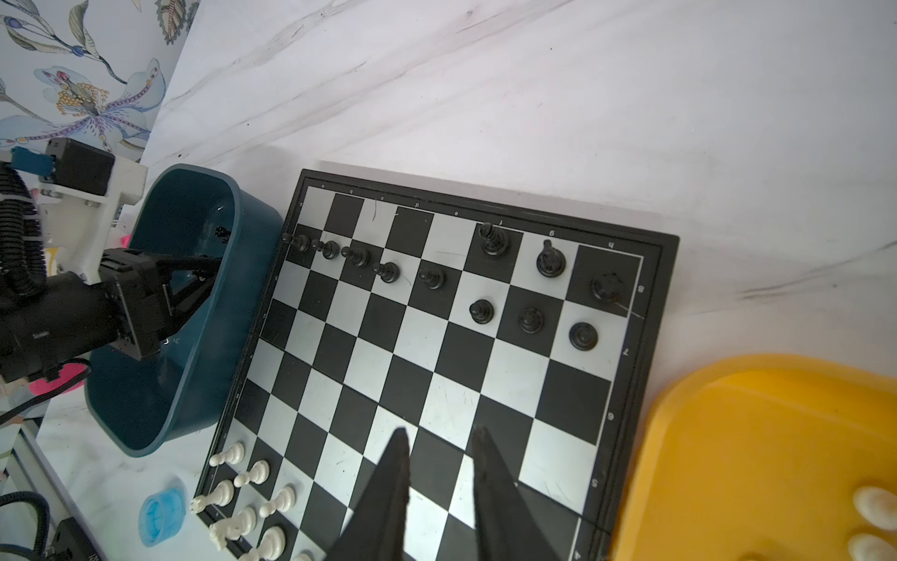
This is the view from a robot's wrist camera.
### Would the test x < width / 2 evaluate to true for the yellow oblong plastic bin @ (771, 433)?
no

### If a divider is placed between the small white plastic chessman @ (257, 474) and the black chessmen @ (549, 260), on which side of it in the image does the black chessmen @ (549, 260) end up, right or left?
right

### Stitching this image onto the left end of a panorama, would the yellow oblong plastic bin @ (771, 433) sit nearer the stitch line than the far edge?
yes

